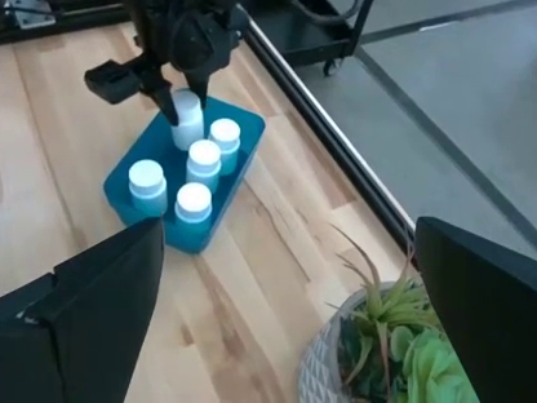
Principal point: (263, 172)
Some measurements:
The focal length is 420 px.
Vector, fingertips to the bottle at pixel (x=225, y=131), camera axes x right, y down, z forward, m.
(-0.053, -0.062, 0.393)
